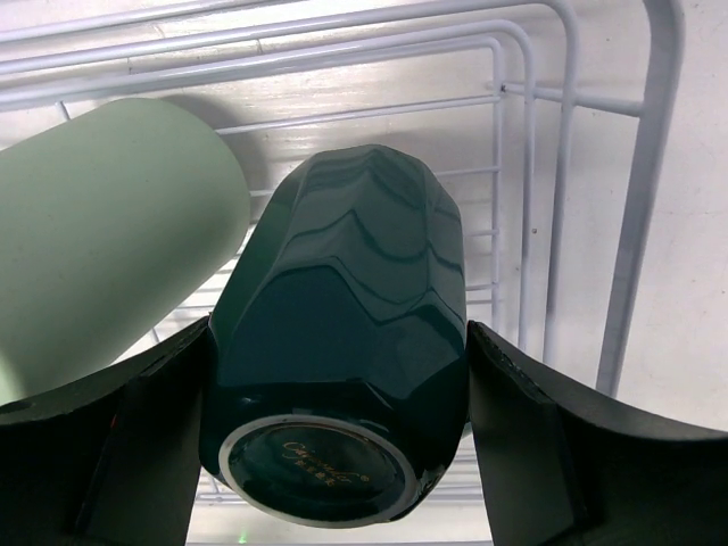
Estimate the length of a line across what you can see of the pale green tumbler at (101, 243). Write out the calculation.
True span ~ 7.3 cm
Opposite edges: (51, 129), (142, 334)
Apparent span = sqrt((142 - 51)**2 + (334 - 129)**2) = 224 px
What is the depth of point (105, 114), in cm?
16.5
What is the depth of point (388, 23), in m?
0.191
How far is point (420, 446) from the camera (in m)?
0.094
